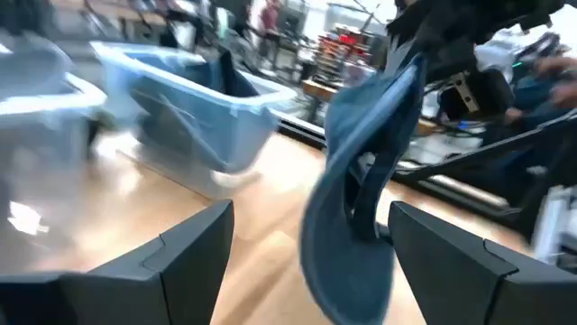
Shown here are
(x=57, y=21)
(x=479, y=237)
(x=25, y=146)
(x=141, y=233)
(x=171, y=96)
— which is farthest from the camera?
(x=57, y=21)

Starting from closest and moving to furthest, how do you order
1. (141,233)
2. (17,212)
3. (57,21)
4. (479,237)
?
(479,237), (17,212), (141,233), (57,21)

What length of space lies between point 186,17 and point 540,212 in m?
4.241

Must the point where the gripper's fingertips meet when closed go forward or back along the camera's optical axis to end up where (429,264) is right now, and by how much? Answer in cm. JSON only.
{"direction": "back", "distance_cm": 2.7}

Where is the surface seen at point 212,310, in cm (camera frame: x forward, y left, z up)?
(8.6, 2.3, -4.3)

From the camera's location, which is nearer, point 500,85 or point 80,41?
point 500,85

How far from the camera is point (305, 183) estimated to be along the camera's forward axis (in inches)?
20.94

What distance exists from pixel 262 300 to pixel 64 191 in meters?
0.216

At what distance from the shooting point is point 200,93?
0.338 metres

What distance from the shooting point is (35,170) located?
24.5 centimetres

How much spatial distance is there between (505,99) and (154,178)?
43.2 cm

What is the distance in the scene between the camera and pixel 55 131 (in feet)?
0.735

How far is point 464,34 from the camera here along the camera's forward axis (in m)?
0.258

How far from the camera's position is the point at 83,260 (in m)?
0.266

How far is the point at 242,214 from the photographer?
396mm

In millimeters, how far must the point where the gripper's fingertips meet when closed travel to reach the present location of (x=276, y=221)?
302

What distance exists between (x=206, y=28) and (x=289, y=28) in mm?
1204

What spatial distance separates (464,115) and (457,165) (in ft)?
1.103

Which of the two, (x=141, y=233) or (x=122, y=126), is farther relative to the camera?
(x=122, y=126)

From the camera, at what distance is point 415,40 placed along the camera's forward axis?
246mm

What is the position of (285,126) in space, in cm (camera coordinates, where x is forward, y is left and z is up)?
(75.7, 1.3, 9.9)

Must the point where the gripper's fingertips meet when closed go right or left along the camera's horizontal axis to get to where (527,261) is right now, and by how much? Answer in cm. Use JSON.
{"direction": "right", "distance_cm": 4.3}

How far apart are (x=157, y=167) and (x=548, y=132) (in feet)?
2.206

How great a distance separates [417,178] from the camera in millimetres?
638

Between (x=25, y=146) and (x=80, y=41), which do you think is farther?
(x=80, y=41)

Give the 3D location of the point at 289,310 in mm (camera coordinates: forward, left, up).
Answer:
(280, 1, -140)

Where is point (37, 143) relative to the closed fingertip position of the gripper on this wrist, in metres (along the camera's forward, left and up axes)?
(0.114, 0.206, 0.035)
